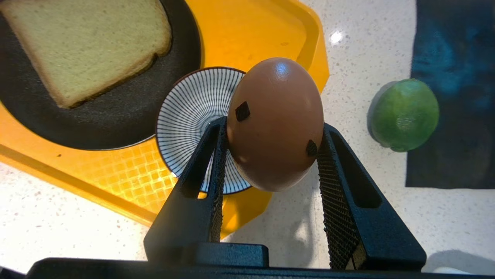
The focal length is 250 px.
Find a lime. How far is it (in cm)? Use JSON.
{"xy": [404, 113], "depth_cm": 26.0}
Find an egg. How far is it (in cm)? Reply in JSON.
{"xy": [275, 109], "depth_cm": 8.8}
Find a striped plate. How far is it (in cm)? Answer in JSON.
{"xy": [196, 102], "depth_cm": 24.5}
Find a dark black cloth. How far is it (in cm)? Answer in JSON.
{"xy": [451, 164], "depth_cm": 33.0}
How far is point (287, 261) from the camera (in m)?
0.294
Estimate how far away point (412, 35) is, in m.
0.324
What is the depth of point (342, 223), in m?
0.080
